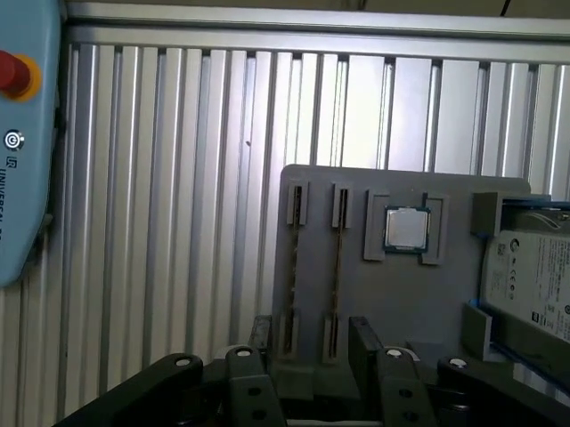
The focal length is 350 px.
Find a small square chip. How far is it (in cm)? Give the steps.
Position in the image: (406, 230)
Edge pixels: (405, 252), (407, 206)
Span in the image = √((407 − 405)² + (252 − 206)²) = 46 px
Actual span ≈ 3.7 cm
Distance from the camera = focal length × actual span / span in the image = 350 × 3.7 / 46 = 28.2 cm
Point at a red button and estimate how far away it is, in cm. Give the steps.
Position in the image: (14, 71)
Edge pixels: (15, 57), (15, 95)
Span in the image = 95 − 57 = 38 px
Actual span ≈ 2.8 cm
Distance from the camera = focal length × actual span / span in the image = 350 × 2.8 / 38 = 25.8 cm
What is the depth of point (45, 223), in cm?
29.8
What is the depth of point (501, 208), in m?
0.25
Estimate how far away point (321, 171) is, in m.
0.29
